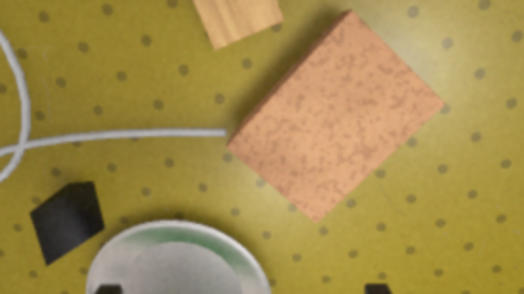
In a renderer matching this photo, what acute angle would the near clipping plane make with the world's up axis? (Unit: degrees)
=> 72
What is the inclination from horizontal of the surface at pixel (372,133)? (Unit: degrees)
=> 0
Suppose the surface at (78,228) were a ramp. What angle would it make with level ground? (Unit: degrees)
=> 68
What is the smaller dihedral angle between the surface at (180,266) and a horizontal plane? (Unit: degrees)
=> 0
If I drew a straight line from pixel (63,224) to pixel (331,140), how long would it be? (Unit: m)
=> 0.193
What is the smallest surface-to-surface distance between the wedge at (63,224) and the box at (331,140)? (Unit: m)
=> 0.113
